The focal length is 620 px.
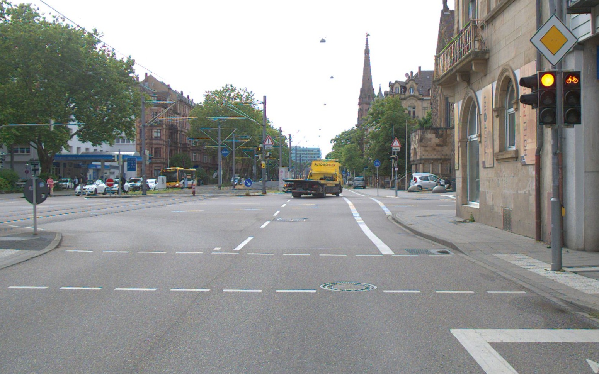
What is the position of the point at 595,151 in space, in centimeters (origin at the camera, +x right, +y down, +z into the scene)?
(575, -66, 1184)

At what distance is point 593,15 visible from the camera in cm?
1122

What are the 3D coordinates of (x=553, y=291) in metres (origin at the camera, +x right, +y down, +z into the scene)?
(3.37, 1.32, 8.16)

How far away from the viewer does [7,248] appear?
39.5 ft

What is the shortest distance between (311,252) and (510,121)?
24.1 feet

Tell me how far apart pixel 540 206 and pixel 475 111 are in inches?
297

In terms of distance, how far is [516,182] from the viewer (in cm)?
1506

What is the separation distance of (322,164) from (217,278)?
39948 millimetres

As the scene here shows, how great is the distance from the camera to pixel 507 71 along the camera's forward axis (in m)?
15.7

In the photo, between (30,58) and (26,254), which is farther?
(30,58)

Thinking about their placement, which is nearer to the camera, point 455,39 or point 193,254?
point 193,254

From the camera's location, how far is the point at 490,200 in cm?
1744

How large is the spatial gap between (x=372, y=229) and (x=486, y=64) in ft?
19.2

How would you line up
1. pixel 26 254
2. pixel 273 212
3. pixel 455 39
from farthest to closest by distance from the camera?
pixel 273 212 → pixel 455 39 → pixel 26 254

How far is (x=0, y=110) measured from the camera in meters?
66.1

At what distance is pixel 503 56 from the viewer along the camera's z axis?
16.0 m

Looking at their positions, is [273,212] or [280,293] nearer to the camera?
[280,293]

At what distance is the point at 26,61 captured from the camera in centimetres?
6727

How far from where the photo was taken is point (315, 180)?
136ft

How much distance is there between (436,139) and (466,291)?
2566 inches

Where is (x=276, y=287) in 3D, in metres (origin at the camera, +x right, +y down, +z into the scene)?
(-0.30, 1.28, 8.38)

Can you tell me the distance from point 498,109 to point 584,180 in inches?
188

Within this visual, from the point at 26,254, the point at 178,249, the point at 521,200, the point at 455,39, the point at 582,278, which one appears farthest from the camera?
the point at 455,39
